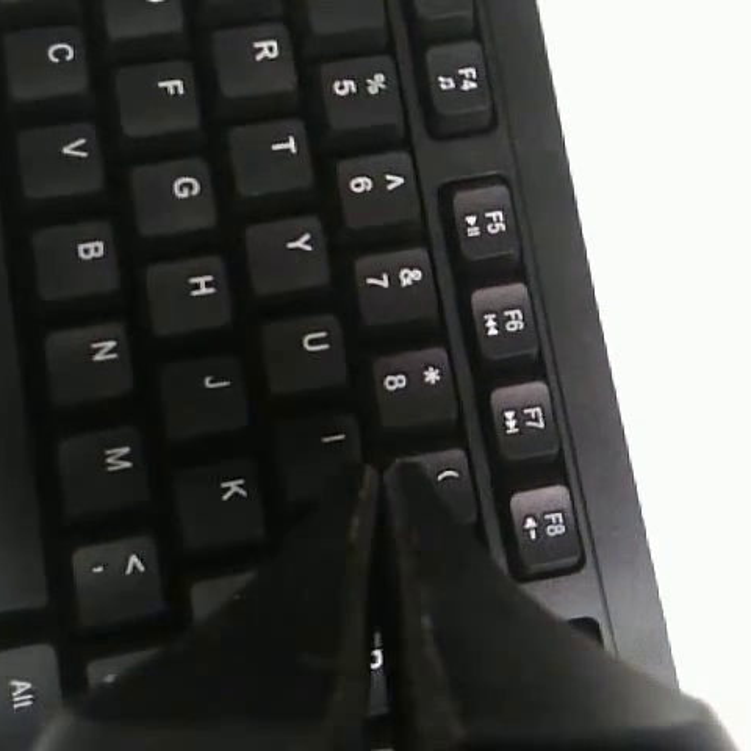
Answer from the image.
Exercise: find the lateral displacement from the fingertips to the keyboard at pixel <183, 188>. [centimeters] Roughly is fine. 4 left
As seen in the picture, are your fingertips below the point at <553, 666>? no
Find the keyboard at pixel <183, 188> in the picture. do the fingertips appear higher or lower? lower
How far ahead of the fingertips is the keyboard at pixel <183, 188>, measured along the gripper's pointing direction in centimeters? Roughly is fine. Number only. 4
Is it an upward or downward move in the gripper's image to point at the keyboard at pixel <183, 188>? up
